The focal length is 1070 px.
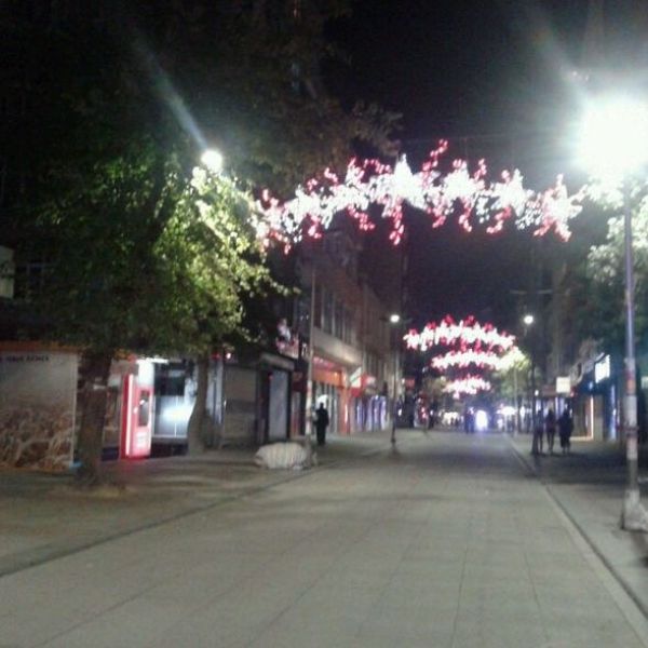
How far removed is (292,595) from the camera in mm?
10430

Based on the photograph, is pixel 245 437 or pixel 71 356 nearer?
pixel 71 356

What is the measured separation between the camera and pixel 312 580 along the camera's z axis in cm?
1136

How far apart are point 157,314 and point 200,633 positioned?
37.7ft

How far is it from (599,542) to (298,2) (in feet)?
33.5

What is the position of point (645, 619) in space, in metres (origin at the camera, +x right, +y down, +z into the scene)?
(2.91, 2.67, 9.66)

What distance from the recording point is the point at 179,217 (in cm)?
1994

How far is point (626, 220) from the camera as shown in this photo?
54.4 feet

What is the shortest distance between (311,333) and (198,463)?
520 cm

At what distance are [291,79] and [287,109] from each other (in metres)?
0.62

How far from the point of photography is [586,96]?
21.3m

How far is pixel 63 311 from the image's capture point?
1961cm

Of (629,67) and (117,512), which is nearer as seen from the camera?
(117,512)

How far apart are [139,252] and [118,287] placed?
31.4 inches

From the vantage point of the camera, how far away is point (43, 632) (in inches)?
337

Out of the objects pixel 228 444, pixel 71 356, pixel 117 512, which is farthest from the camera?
pixel 228 444

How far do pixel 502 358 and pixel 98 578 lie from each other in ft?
196

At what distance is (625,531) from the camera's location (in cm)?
1614

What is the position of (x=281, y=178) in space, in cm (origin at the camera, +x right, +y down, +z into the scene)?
(-78, -267, 1966)

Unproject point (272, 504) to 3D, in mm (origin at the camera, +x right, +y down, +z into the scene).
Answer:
(-973, 3431, 20266)

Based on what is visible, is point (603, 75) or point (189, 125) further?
point (603, 75)

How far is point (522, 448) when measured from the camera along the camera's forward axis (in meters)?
50.0

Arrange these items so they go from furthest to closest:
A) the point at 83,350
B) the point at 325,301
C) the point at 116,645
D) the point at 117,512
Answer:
the point at 325,301, the point at 83,350, the point at 117,512, the point at 116,645
